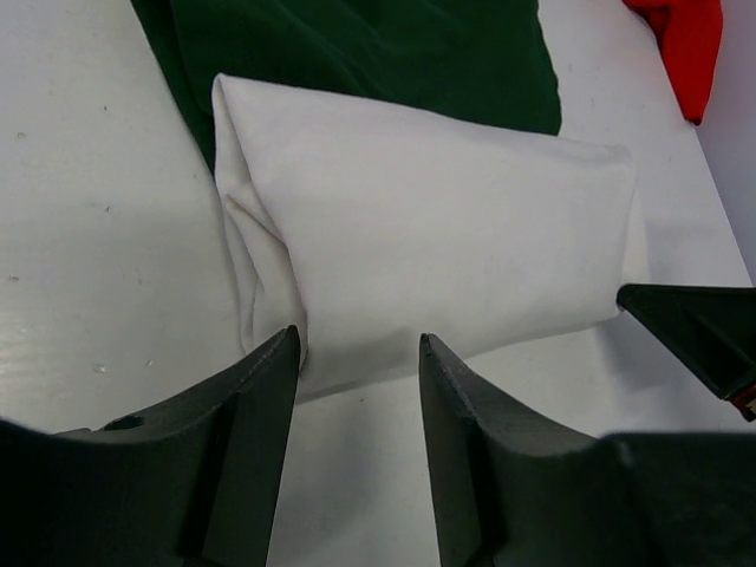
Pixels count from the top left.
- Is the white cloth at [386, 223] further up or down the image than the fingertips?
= up
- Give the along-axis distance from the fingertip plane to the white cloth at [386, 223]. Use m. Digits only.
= 0.043
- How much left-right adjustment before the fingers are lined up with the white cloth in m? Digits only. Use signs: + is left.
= -0.009
